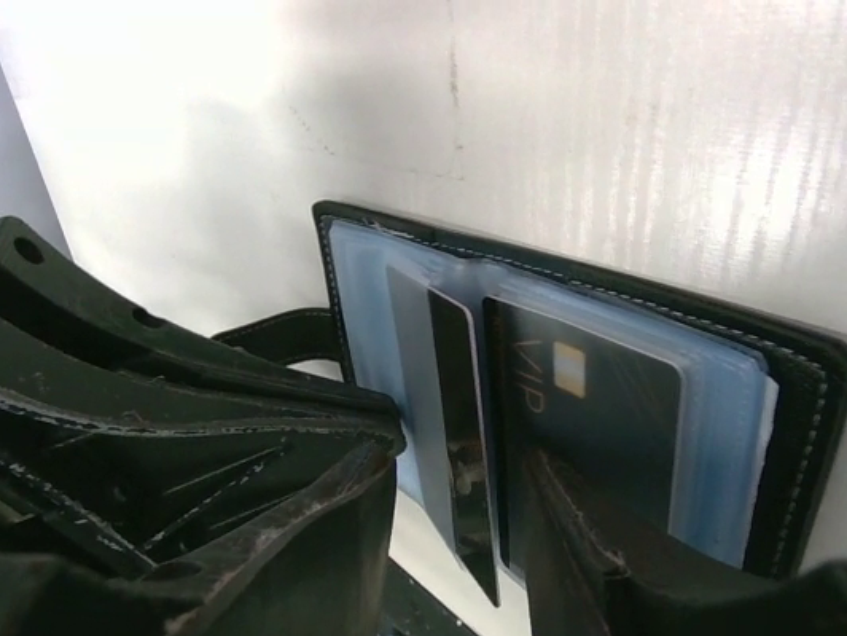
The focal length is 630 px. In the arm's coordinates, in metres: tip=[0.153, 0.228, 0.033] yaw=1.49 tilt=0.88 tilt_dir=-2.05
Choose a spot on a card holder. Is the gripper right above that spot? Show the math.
Card holder: pixel (809, 365)
Where the gripper would land: (498, 432)
Gap right in the picture ≈ 0.062 m
Gap up in the picture ≈ 0.045 m
Picture right, in the arm's axes = (cos(yaw), sin(yaw)) = (cos(1.49), sin(1.49)) = (0.081, 0.997)
Picture up, in the arm's axes = (-sin(yaw), cos(yaw)) = (-0.997, 0.081)
Move = gap right × picture right + gap up × picture up = 0.062 × (0.081, 0.997) + 0.045 × (-0.997, 0.081) = (-0.040, 0.065) m
Goal = tip + move = (0.153, 0.228) + (-0.040, 0.065) = (0.113, 0.293) m
Distance to move = √((-0.040)² + 0.065²) = 0.076 m
Lined up (within 0.02 m)? 0.076 ≥ 0.02, so no
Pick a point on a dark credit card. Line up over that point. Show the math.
Dark credit card: pixel (583, 397)
Where the gripper would land: (498, 432)
Gap right in the picture ≈ 0.022 m
Gap up in the picture ≈ 0.021 m
Picture right, in the arm's axes = (cos(yaw), sin(yaw)) = (cos(1.49), sin(1.49)) = (0.081, 0.997)
Picture up, in the arm's axes = (-sin(yaw), cos(yaw)) = (-0.997, 0.081)
Move = gap right × picture right + gap up × picture up = 0.022 × (0.081, 0.997) + 0.021 × (-0.997, 0.081) = (-0.019, 0.024) m
Goal = tip + move = (0.153, 0.228) + (-0.019, 0.024) = (0.134, 0.252) m
Distance to move = √((-0.019)² + 0.024²) = 0.031 m
Lined up before moving (within 0.02 m)? 0.031 ≥ 0.02, so no
